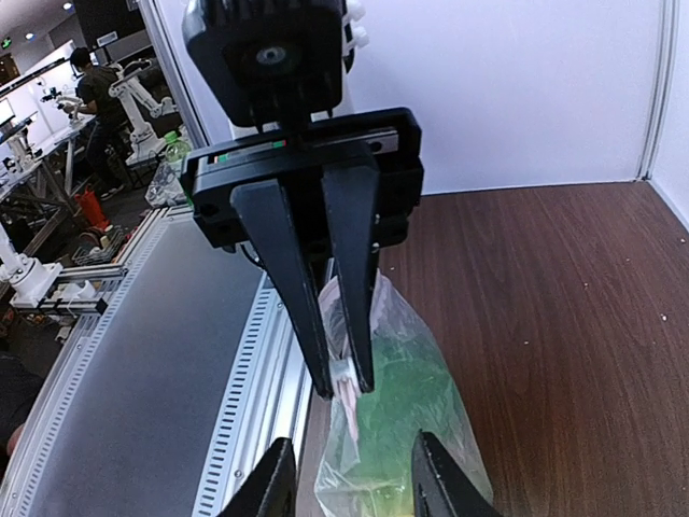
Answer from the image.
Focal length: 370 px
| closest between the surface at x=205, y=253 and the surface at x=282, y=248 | The surface at x=282, y=248. |
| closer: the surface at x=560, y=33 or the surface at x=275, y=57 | The surface at x=275, y=57. |
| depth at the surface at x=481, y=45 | 21.7 in. |
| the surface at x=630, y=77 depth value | 20.9 in. |
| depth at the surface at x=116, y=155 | 122.2 in. |
